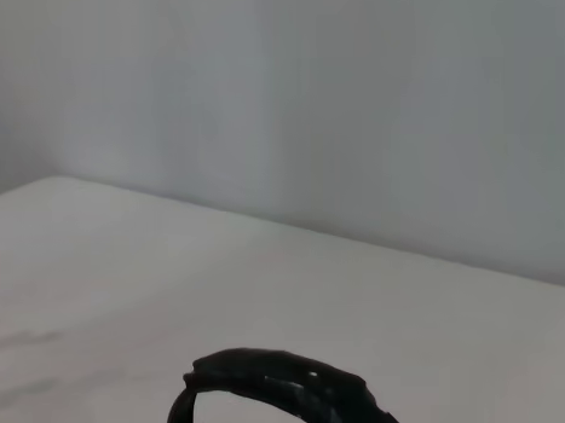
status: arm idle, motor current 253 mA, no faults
How far does the camera sit from the pale wall located at (342,47)? (Unit: centimeters) Format: JSON
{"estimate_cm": 60.7}
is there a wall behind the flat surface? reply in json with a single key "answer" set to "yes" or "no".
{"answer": "yes"}
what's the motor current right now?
the motor current is 253 mA.
Report the point-to-point distance between the pale wall located at (342,47) and pixel (276,324). (Unit: centimeters) Format: JSON
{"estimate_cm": 23.4}
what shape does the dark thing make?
a curved arch
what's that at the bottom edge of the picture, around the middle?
it's a shiny black curved thing, probably part of the gripper.
